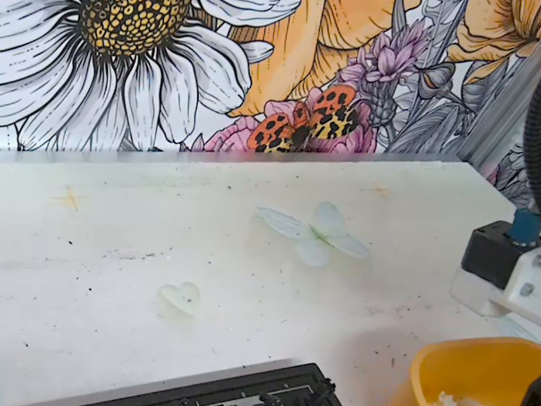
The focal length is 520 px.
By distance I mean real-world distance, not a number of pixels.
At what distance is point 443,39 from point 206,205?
14.18 inches

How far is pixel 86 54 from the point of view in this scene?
0.482m

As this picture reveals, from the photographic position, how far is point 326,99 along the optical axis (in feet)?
2.249

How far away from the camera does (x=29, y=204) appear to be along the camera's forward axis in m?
0.429

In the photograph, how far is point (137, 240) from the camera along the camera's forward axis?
0.452 m

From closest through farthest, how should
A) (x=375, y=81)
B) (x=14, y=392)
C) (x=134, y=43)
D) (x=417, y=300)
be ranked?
(x=14, y=392)
(x=134, y=43)
(x=417, y=300)
(x=375, y=81)

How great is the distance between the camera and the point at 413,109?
30.74 inches

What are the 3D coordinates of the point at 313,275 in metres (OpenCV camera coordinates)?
(0.035, 0.065, 0.515)

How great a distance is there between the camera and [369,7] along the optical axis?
62.9 cm

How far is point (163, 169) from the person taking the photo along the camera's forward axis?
547mm

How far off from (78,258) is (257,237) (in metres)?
0.183

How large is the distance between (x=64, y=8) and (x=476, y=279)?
372 mm

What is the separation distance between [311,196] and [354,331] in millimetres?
178

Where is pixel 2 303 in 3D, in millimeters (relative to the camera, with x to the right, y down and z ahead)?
(-193, 66, 343)

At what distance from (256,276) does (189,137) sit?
0.202m

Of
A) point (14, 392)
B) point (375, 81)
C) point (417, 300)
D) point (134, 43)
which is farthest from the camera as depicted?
point (375, 81)

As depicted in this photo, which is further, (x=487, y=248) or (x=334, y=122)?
(x=334, y=122)

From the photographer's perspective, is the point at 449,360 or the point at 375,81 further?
the point at 375,81

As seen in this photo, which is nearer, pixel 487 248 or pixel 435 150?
pixel 487 248

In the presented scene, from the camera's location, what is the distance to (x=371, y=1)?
0.626 meters

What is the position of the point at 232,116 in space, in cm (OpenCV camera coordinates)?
(-4.9, -9.0, 62.4)

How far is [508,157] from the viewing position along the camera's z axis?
0.879 metres

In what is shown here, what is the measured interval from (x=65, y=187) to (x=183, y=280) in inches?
5.57
